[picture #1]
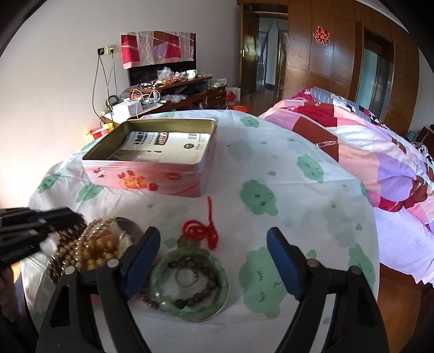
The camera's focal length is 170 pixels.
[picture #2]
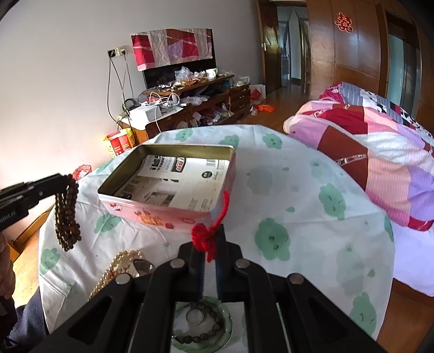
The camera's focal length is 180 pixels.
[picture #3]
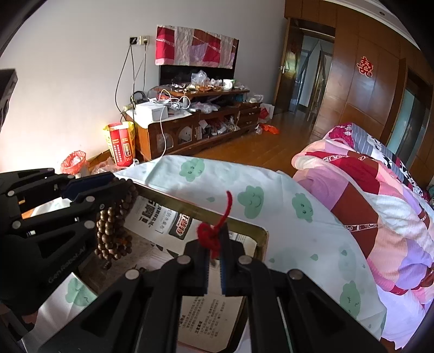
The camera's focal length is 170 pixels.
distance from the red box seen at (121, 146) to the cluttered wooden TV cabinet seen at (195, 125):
62.6 cm
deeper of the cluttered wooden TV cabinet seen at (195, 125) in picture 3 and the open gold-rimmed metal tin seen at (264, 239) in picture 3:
the cluttered wooden TV cabinet
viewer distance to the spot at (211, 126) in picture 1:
29.2 cm
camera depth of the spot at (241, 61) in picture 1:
243.1 cm
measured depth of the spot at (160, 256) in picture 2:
19.6 cm
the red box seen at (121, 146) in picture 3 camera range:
110.1 cm
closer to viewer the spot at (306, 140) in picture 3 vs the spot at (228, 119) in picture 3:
the spot at (228, 119) in picture 3
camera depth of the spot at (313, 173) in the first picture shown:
23.1 cm
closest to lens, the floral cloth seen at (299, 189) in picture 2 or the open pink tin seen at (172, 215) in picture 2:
the open pink tin
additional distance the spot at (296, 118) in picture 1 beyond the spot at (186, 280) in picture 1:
37.4 cm
